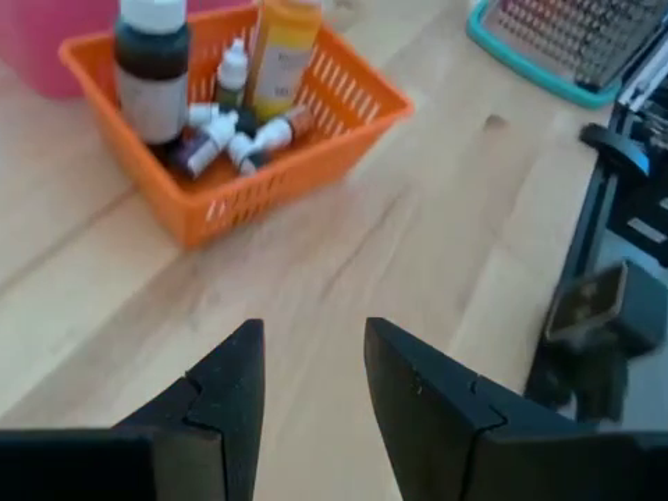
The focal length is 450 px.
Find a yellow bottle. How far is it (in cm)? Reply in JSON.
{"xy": [285, 39], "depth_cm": 24.1}
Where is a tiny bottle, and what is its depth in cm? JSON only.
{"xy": [199, 150], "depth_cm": 24.5}
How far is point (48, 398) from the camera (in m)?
0.18
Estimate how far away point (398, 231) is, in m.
0.28
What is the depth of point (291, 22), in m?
0.23
